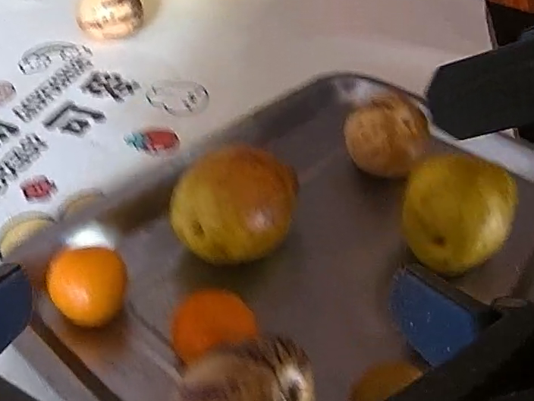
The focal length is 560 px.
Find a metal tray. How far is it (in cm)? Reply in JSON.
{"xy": [328, 282], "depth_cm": 25.7}
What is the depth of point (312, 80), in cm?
39.5
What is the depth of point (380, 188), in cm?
31.6
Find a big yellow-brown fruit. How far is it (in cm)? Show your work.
Pixel: (233, 204)
Edges: (217, 265), (247, 146)
Span in pixels = sqrt((247 - 217)^2 + (265 - 146)^2) = 123 px
Actual span ≈ 5.5 cm
Distance = focal length * actual span / span in pixels = 560 * 5.5 / 123 = 25.0 cm
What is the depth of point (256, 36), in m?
0.47
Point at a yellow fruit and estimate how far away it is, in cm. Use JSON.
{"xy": [458, 212], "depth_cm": 23.2}
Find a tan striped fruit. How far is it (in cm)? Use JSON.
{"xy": [386, 132], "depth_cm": 30.0}
